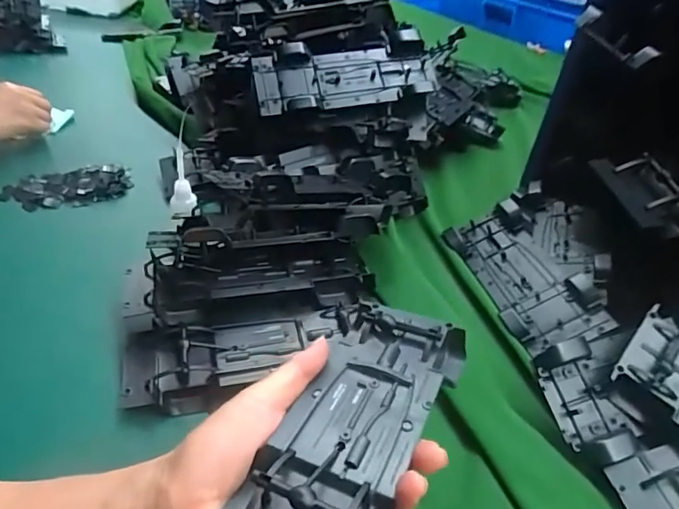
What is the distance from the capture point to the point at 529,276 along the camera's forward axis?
48.0 centimetres

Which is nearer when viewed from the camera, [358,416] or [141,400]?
[358,416]

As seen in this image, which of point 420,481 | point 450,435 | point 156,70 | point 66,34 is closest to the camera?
point 420,481

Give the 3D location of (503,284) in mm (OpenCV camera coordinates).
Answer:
(159, 29, 487)

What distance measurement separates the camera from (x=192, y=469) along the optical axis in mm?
239

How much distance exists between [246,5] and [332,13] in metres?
0.099

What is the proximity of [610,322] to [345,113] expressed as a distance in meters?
0.323

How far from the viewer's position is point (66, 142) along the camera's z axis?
69.4 centimetres

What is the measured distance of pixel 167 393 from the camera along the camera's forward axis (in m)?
0.362

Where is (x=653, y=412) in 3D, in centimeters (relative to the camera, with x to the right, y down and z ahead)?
(21.8, 11.0, 34.9)

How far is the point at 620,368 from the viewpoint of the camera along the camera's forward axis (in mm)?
345

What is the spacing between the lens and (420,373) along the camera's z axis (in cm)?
29.1

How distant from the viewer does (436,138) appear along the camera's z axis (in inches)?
25.74

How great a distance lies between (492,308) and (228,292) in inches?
9.26

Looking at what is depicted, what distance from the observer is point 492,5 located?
1300 mm

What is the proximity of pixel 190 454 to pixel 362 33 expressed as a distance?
536 millimetres

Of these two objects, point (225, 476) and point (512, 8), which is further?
point (512, 8)

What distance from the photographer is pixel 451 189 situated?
2.267 feet

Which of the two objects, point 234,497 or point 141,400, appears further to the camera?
point 141,400

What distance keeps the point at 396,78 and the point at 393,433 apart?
408mm

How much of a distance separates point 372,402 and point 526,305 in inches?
9.53

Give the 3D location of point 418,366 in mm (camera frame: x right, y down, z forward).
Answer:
(47, 66, 296)

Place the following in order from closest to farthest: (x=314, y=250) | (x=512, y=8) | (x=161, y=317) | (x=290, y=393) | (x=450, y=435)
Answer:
(x=290, y=393) → (x=450, y=435) → (x=161, y=317) → (x=314, y=250) → (x=512, y=8)
